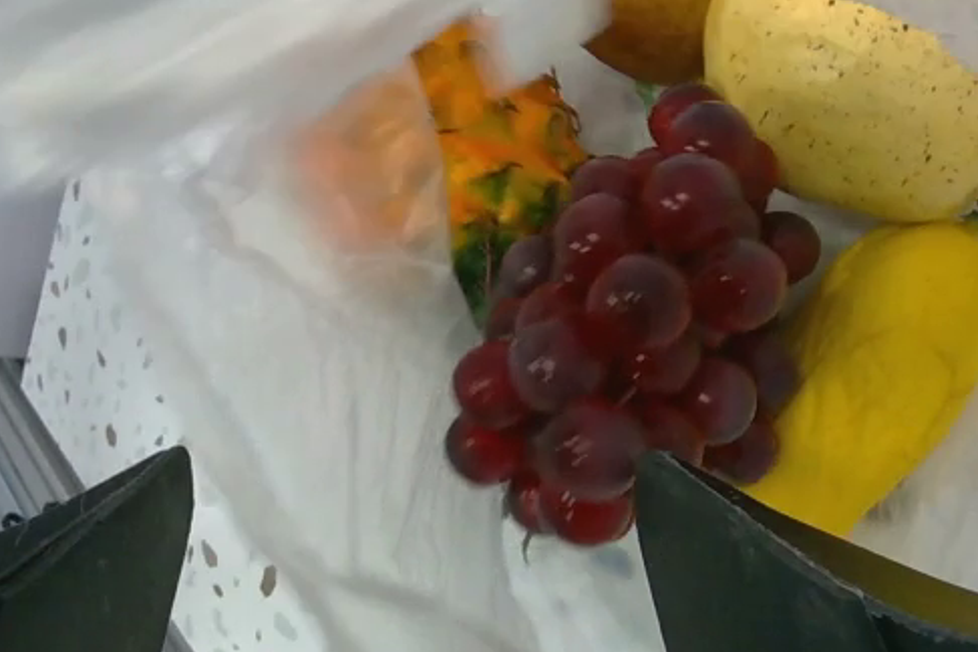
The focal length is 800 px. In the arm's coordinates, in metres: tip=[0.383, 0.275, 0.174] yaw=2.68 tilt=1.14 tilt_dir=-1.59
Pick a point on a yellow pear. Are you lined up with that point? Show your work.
Yellow pear: at (856, 81)
Where the gripper would land, going straight down: (525, 465)
Offset right in the picture ≈ 0.058 m
Offset up in the picture ≈ 0.088 m
Picture right, in the arm's axes = (cos(yaw), sin(yaw)) = (cos(2.68), sin(2.68)) = (-0.895, 0.445)
Picture up, in the arm's axes = (-sin(yaw), cos(yaw)) = (-0.445, -0.895)
Move = offset right · picture right + offset up · picture up = 0.058 · (-0.895, 0.445) + 0.088 · (-0.445, -0.895) = (-0.091, -0.053) m
New position = tip + move = (0.383, 0.275) + (-0.091, -0.053) = (0.292, 0.222) m
Distance to move = √((-0.091)² + (-0.053)²) = 0.105 m
Lined up (within 0.02 m)? 0.105 ≥ 0.02, so no
